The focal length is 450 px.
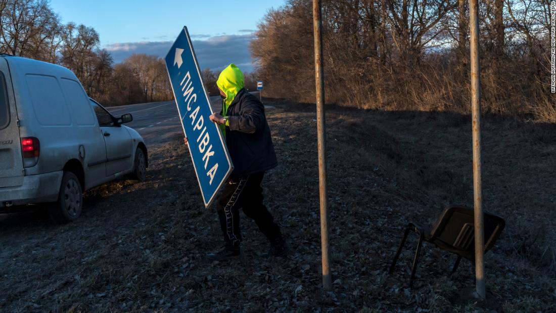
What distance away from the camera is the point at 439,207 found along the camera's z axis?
7.57 metres

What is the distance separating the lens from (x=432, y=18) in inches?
923

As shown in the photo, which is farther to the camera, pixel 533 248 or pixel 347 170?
pixel 347 170

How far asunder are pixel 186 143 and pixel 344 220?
242 cm

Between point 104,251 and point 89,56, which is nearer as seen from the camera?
point 104,251

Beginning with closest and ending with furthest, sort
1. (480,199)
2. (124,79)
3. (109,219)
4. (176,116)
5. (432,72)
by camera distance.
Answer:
(480,199) < (109,219) < (432,72) < (176,116) < (124,79)

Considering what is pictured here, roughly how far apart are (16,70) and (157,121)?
58.5 ft

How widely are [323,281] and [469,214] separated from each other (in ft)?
4.38

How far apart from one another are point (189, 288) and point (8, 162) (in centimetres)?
280

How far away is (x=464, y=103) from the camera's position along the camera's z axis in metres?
18.2

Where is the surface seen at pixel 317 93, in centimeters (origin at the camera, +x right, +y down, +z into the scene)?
(30, -48, 344)

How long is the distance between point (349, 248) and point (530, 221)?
4230mm

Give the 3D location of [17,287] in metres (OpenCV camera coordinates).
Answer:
(-2.24, 1.13, 3.90)

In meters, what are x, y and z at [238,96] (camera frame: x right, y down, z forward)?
(-0.35, -0.54, 4.08)

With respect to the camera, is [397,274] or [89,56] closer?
[397,274]

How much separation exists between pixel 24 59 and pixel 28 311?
3.32m

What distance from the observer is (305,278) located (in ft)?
13.3

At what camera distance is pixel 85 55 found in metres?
56.2

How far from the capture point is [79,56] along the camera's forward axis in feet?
183

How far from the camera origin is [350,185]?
738 centimetres

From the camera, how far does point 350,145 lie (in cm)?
1164

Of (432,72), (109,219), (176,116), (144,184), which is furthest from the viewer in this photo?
(176,116)

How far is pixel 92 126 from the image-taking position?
6.46 meters
